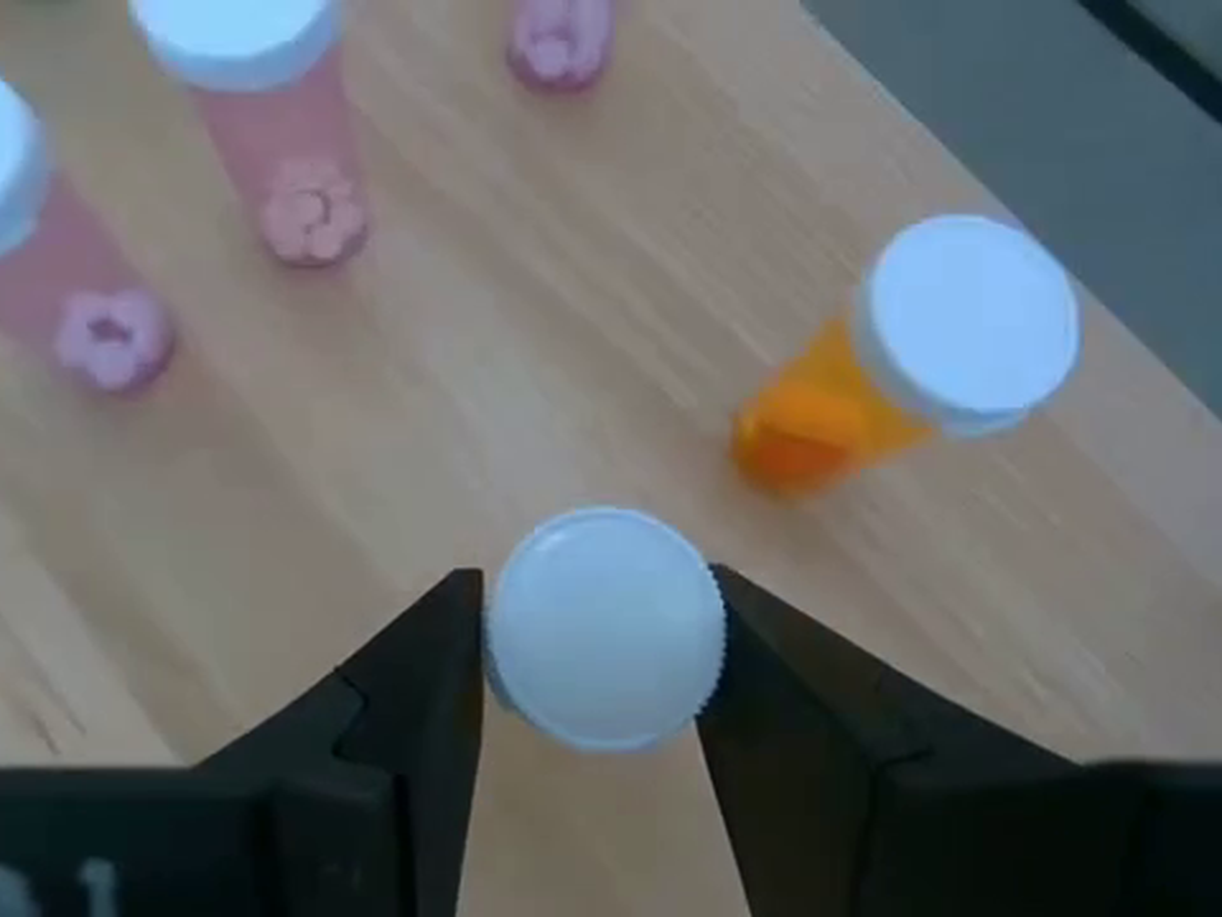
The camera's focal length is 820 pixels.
Quick check: width of the orange bottle seen at (602, 627)? approximately 2.6 cm
distance camera the orange bottle seen at (602, 627) approximately 8.9 cm
